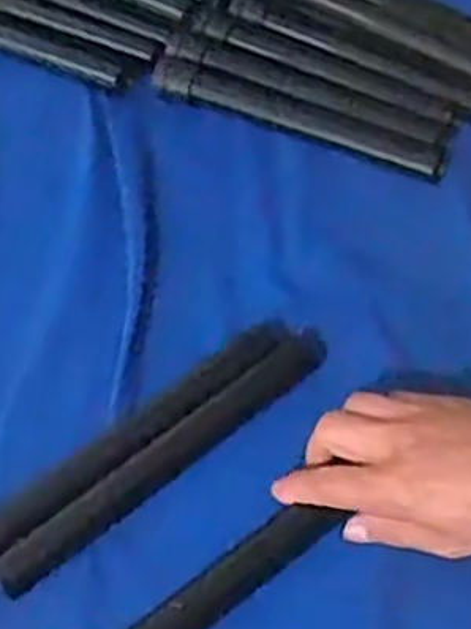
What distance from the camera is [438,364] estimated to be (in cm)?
64.3

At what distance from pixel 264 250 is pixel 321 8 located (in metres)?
0.228

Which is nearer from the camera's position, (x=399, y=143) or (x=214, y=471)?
(x=214, y=471)

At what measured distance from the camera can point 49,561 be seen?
0.563m

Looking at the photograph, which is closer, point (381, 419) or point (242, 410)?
point (381, 419)

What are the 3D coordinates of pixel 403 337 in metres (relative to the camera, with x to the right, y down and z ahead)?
(0.108, 0.015, 0.655)

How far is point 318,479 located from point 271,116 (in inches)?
14.92

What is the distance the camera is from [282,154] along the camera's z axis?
811mm

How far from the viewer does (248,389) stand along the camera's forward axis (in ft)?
2.054

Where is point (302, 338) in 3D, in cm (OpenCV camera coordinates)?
(4.3, 1.6, 65.0)

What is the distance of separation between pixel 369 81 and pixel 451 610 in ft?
1.534

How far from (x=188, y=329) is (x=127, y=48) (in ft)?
0.854

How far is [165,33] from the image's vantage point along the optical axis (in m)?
0.897

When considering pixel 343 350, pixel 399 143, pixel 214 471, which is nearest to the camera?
pixel 214 471

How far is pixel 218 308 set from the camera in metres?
0.814

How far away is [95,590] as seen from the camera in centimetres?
54.8

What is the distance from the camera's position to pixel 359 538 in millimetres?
548

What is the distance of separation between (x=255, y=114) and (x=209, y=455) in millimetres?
335

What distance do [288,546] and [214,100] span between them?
0.423 meters

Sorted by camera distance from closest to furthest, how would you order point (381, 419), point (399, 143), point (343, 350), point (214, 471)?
point (381, 419)
point (214, 471)
point (343, 350)
point (399, 143)

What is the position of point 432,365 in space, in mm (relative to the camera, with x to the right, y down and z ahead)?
(125, 33, 642)

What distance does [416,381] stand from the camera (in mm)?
634
